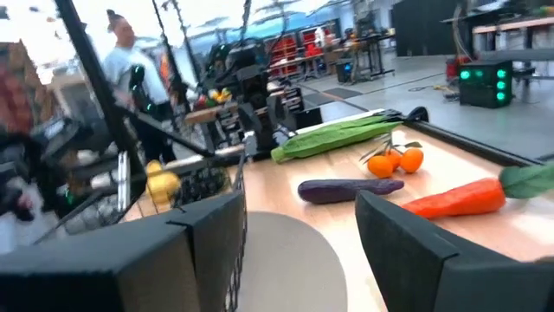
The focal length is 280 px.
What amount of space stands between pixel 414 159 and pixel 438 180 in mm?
52

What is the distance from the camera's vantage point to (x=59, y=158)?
74.9 cm

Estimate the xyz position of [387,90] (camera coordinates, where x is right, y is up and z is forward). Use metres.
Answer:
(1.863, 1.104, 4.737)

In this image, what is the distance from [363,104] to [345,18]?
1.704m

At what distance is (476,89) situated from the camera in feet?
10.682

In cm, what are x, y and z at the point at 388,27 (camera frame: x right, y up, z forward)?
(195.8, 226.4, 492.0)

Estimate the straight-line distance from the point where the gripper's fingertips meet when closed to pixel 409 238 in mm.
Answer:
45

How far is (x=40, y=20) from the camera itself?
8.547 ft

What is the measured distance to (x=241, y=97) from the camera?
67.1 centimetres

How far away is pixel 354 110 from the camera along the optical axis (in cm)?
384.8

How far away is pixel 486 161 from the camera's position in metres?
0.475

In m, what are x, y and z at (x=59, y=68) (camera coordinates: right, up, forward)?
(-2.145, 0.865, 2.741)

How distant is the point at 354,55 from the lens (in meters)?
5.008

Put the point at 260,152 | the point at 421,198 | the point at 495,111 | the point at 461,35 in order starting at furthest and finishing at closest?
1. the point at 461,35
2. the point at 495,111
3. the point at 260,152
4. the point at 421,198

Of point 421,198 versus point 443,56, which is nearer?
point 421,198

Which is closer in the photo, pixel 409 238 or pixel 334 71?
pixel 409 238

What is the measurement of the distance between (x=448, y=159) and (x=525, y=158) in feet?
0.352

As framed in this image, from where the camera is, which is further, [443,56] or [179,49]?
[443,56]

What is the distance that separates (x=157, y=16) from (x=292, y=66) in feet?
8.526

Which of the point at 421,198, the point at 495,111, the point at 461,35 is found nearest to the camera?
the point at 421,198

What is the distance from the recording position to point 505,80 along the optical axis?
3060 millimetres

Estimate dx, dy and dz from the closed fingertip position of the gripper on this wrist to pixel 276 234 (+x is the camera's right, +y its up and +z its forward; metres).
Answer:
(-0.011, -0.100, 0.318)

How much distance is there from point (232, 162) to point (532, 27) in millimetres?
3902

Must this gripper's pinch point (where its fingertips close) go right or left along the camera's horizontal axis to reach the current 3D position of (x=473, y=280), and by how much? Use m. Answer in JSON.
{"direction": "right", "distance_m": 0.026}

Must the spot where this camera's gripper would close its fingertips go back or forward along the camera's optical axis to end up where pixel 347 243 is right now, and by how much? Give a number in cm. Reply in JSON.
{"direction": "forward", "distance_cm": 26.1}

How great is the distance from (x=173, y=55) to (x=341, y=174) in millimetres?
2546

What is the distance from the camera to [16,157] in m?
0.649
